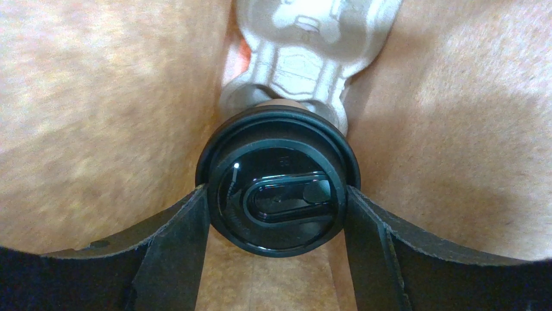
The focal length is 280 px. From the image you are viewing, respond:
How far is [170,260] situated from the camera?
85 millimetres

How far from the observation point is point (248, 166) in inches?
5.19

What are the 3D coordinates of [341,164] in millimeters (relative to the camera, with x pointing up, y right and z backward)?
(-3, 30, -137)

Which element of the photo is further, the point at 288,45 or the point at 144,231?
the point at 288,45

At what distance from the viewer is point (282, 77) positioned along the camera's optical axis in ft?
0.706

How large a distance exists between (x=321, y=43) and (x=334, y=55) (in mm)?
13

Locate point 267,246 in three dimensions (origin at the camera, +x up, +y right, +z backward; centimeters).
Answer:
(-4.7, -0.7, -14.8)

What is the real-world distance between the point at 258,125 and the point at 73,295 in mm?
97

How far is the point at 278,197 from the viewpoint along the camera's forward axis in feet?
0.448

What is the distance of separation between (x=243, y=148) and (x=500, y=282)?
9.9cm

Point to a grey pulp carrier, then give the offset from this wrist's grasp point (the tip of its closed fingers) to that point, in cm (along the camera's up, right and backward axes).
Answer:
[311,39], offset (10.7, 2.4, -5.8)

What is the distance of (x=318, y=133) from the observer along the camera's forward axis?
0.137 meters

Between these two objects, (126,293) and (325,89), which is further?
(325,89)

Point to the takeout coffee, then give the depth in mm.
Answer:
(279, 162), 131 mm

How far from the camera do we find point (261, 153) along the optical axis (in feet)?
0.427

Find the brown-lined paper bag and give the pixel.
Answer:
(97,97)

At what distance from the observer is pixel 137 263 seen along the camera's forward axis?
0.216 ft

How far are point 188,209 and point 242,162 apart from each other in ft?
0.114

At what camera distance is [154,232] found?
3.30 inches
